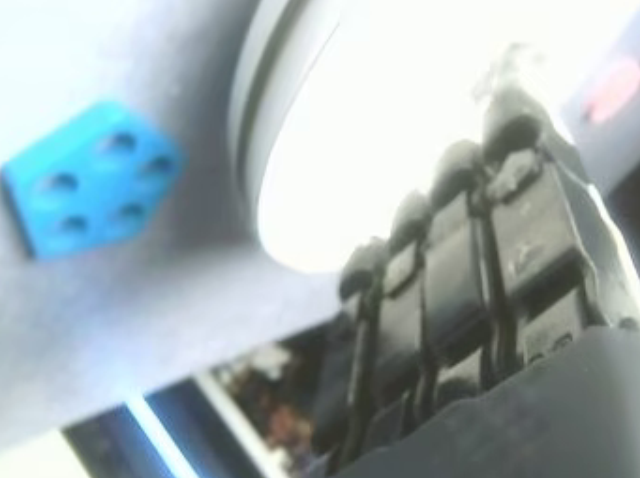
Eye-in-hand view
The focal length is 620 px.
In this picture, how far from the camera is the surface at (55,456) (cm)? Approximately 67.5 centimeters.
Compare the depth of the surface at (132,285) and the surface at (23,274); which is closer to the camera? The surface at (23,274).
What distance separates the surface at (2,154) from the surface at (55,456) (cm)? Approximately 61.5 centimeters.
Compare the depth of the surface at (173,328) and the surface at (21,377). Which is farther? The surface at (173,328).
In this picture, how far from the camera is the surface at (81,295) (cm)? Approximately 22.6 centimeters.
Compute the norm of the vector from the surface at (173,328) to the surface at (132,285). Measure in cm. Approximately 5.7 centimeters.
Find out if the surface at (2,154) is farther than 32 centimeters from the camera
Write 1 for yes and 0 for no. 0
